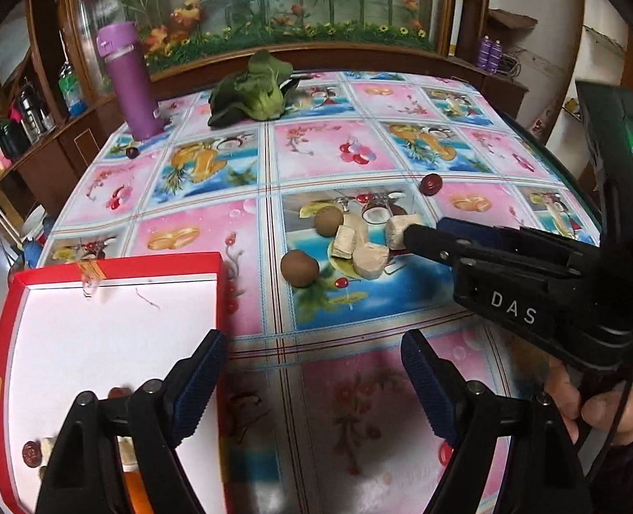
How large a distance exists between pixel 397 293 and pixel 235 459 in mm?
151

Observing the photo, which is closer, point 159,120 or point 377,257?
point 377,257

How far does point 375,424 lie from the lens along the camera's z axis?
0.411 feet

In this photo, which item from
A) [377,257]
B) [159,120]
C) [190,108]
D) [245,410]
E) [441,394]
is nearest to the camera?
[441,394]

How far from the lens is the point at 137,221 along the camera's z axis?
222mm

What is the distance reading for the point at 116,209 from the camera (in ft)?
0.78

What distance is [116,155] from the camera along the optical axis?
0.31 meters

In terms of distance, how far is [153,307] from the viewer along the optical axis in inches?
6.43

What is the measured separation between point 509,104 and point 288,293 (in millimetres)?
1711

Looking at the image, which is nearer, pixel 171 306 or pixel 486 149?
pixel 171 306

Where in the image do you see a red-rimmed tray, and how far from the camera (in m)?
(115, 266), 0.157 m

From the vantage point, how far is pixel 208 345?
0.10 meters

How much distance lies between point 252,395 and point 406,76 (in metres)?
0.60

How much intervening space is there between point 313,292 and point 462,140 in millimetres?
324

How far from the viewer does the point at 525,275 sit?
79mm

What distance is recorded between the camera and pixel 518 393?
125mm

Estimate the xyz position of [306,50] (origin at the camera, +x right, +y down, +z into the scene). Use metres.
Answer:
(-0.039, -0.906, 0.888)

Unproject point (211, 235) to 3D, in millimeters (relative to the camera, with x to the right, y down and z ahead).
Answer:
(-89, -19, 209)
